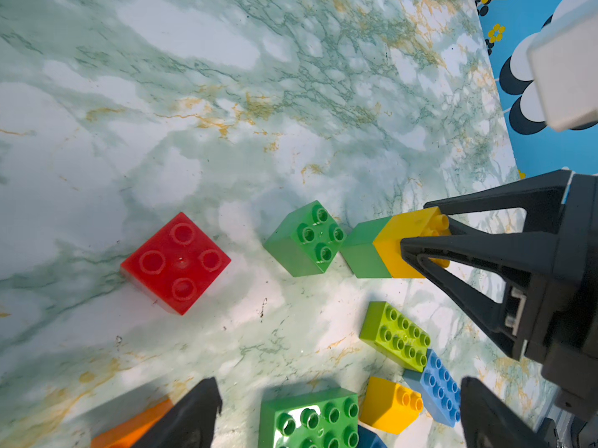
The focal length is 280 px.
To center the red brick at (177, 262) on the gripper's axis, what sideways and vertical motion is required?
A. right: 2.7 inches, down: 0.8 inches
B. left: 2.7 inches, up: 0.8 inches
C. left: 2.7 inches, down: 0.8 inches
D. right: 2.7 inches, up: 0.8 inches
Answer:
B. left: 2.7 inches, up: 0.8 inches
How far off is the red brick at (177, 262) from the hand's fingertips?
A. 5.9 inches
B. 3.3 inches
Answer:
B. 3.3 inches
